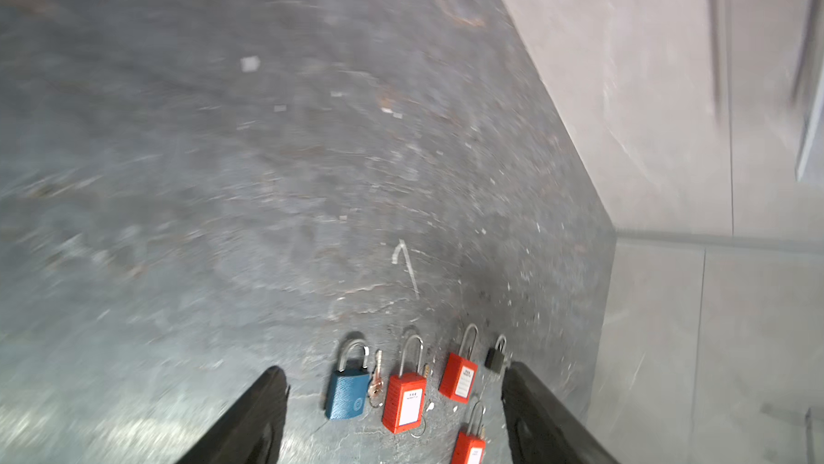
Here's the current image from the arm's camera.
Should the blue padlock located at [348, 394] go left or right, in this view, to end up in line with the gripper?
Right
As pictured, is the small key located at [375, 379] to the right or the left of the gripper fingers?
Left
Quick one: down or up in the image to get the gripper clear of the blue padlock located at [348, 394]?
Up
